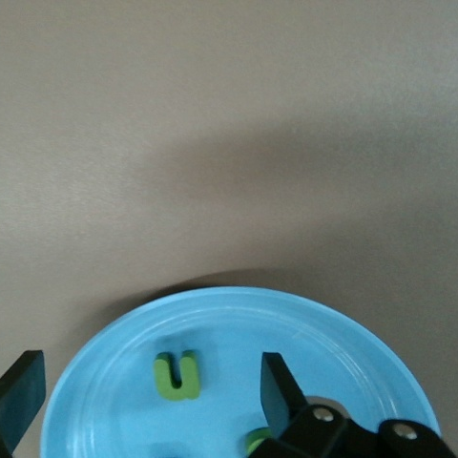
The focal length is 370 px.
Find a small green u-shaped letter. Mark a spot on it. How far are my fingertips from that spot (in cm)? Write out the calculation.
Where the fingertips would meet: at (152, 372), depth ≈ 16.4 cm
Small green u-shaped letter: at (171, 388), depth ≈ 19.2 cm
Forward = object depth − fingertip depth = 19.2 − 16.4 = 2.8 cm
Right of the fingertips ≈ 0.8 cm
Down from the fingertips ≈ 1.9 cm
Distance = √(forward² + right² + down²) = √(2.8² + 0.8² + 1.9²) = 3.5 cm
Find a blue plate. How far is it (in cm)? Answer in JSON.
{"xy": [108, 412], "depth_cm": 20.6}
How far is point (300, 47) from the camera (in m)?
0.176
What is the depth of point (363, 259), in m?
0.188
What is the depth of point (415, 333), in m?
0.191
